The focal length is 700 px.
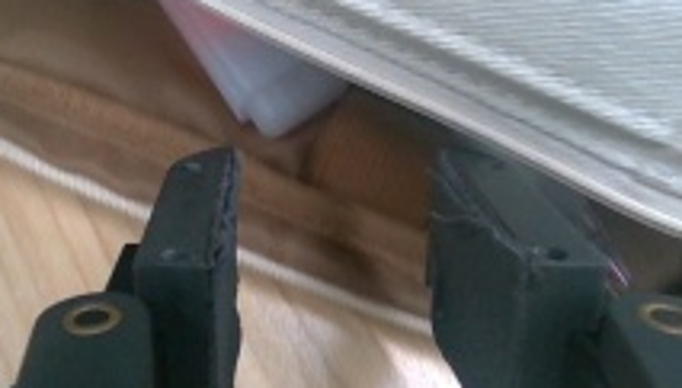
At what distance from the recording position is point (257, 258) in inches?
5.46

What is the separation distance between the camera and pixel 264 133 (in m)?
0.139

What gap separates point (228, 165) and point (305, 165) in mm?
43

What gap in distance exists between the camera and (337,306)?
140 millimetres

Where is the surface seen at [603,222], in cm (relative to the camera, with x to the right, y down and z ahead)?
(4.5, 0.5, 12.6)

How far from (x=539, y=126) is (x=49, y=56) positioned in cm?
10.5

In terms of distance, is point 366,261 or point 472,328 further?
point 366,261

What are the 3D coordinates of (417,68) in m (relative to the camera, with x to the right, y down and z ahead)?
(0.010, -0.017, 0.097)

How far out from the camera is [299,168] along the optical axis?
138 millimetres

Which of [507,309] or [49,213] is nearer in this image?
[507,309]

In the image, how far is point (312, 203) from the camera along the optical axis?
13.6 centimetres

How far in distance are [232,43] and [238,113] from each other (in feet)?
0.047

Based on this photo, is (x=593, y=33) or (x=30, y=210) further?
(x=30, y=210)

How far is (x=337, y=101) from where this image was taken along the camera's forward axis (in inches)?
5.39

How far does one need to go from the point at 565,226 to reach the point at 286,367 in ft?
0.230

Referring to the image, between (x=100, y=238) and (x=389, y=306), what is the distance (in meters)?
0.059

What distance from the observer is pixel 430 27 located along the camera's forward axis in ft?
0.312

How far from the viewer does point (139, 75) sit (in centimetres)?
14.3

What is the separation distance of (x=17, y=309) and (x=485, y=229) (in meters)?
0.094

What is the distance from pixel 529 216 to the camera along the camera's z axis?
84 mm

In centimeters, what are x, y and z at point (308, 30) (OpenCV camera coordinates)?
(-0.5, -2.4, 10.1)
